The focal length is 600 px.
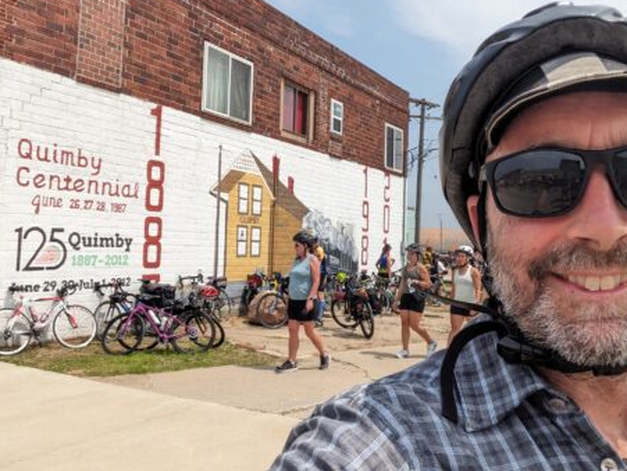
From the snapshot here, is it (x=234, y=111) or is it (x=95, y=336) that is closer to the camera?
(x=95, y=336)

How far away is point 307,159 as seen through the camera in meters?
16.4

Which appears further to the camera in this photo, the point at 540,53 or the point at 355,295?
the point at 355,295

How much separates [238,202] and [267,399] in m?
7.81

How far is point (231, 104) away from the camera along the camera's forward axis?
13.5m

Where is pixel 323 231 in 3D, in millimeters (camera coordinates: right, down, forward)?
(272, -126, 17178)

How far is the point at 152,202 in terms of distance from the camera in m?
11.6

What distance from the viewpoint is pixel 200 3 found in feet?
41.0

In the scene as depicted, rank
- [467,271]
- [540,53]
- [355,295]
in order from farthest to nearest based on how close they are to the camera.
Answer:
[355,295], [467,271], [540,53]

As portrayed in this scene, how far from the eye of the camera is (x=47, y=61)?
9.57 metres

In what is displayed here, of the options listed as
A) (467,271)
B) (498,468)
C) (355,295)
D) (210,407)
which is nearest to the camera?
(498,468)

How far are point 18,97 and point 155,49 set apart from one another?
10.1 ft

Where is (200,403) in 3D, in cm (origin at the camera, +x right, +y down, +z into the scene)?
(-114, 170, 615)

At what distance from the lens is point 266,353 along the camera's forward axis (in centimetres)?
966

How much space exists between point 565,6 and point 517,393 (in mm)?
913

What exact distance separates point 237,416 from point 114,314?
560 centimetres

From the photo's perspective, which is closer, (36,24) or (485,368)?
(485,368)

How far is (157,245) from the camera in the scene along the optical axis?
1172 cm

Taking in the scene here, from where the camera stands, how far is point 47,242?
9.68 meters

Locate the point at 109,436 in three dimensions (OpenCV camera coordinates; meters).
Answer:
(-1.72, 1.69, 5.08)

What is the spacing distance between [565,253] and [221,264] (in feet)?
40.9

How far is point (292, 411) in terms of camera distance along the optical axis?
6.09 meters

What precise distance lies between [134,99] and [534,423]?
1099 centimetres
